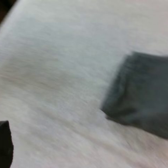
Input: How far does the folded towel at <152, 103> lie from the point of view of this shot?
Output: 40.1 centimetres
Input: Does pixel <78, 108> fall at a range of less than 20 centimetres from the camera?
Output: no
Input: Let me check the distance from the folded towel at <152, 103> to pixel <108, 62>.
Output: 15.3 centimetres
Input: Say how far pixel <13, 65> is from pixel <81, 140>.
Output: 32.5 centimetres
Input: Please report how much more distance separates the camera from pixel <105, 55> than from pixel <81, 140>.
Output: 7.0 centimetres
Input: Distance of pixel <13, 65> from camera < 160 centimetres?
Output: yes
